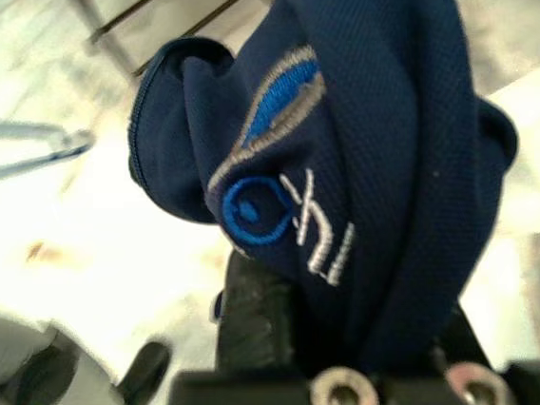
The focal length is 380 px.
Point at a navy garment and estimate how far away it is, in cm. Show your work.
Pixel: (323, 118)
Edge pixels: (245, 252), (457, 12)
Apparent size = sqrt((457 - 245)^2 + (252 - 12)^2) = 320 px
Physical size ≈ 5.3 cm
Depth = focal length * physical size / apparent size = 380 * 5.3 / 320 = 6.3 cm
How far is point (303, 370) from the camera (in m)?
0.067
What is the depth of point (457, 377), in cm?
6.3
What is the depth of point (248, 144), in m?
0.067
